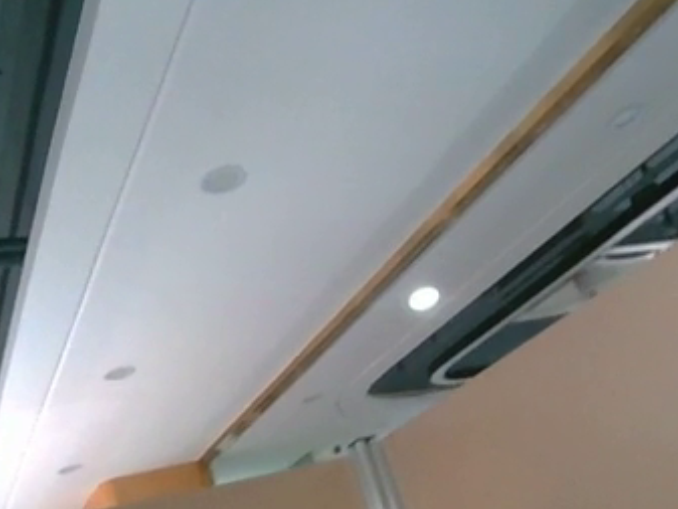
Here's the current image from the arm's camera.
the surface at x=167, y=379 range from camera: 362 cm.
deeper of the surface at x=357, y=149 and the surface at x=7, y=200: The surface at x=7, y=200.
the surface at x=51, y=381 z-depth: 318 cm.
the surface at x=349, y=111 vs the surface at x=149, y=417 farther: The surface at x=149, y=417.
distance the surface at x=51, y=381 to the surface at x=149, y=417: 89 cm.
lens-to-surface at x=31, y=318 distance: 270 cm.
the surface at x=357, y=149 to the surface at x=167, y=379 straight line: 164 cm.
